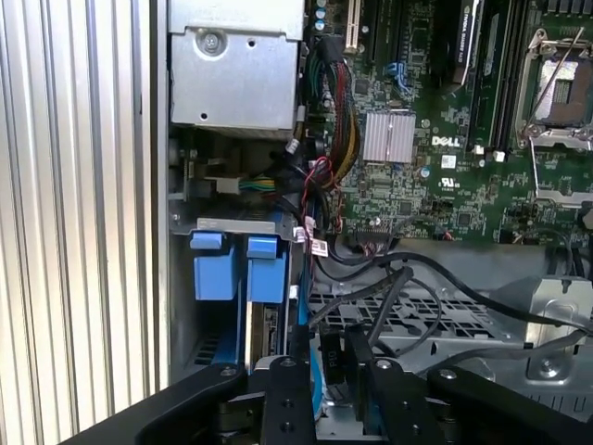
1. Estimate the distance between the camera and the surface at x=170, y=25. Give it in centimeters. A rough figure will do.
18 centimetres.
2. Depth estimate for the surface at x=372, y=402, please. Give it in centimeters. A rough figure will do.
10 centimetres.
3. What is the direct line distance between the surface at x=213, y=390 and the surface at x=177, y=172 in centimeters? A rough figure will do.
14 centimetres.
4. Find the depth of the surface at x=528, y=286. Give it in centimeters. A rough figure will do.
29 centimetres.
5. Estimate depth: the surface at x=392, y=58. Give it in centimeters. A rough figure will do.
32 centimetres.
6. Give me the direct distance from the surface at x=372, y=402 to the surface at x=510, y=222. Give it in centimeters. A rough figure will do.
32 centimetres.
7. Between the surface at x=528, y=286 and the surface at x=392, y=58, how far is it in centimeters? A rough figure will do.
22 centimetres.
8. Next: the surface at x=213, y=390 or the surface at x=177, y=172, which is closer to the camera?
The surface at x=213, y=390.
